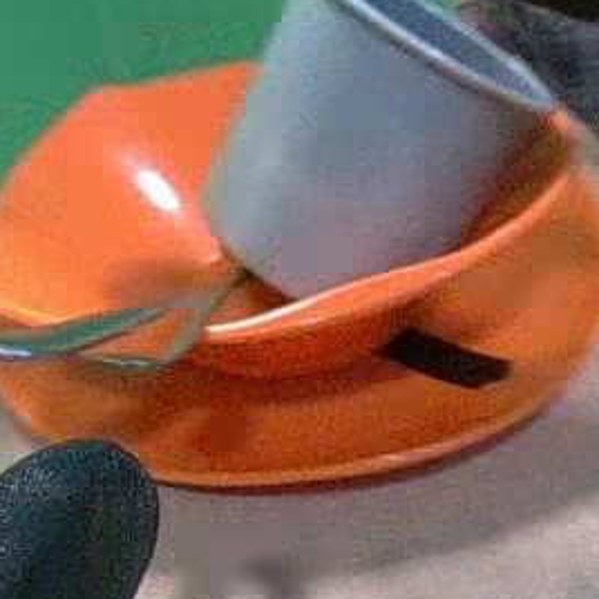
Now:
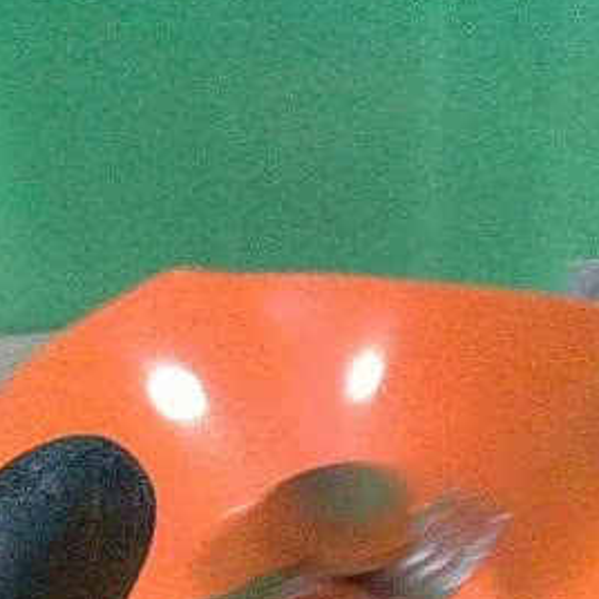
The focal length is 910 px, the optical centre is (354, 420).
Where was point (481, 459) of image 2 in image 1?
hidden
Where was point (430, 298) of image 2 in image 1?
hidden
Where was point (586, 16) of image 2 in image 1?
out of view
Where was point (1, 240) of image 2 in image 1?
out of view
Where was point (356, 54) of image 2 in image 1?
out of view
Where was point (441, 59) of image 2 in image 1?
out of view
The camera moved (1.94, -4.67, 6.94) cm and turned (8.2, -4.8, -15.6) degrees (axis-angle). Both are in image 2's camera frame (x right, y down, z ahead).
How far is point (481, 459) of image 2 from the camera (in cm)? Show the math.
Match in image 1: hidden, so can't triangulate
Depth ≈ 26.1 cm
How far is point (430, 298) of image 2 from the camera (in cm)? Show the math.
Match in image 1: hidden, so can't triangulate
Depth ≈ 28.1 cm
